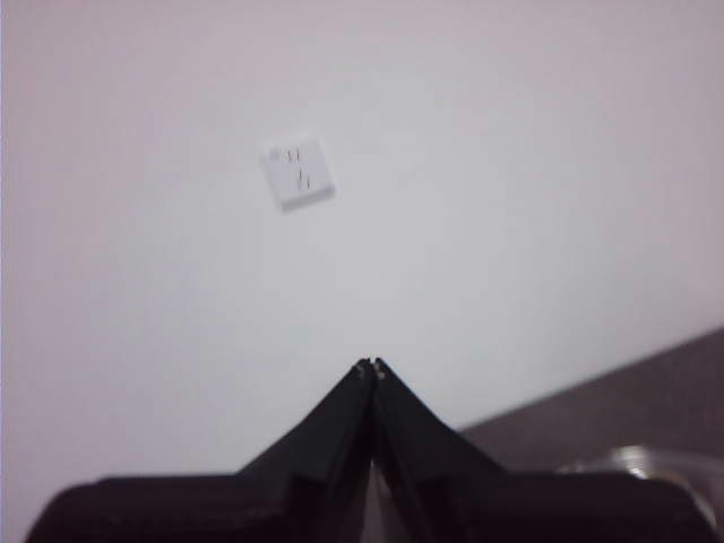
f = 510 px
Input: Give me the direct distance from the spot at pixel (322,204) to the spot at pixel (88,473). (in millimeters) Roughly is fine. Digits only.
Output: 575
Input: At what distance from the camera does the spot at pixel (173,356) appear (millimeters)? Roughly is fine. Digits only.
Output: 817
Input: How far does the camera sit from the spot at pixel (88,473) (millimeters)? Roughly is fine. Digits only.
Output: 831
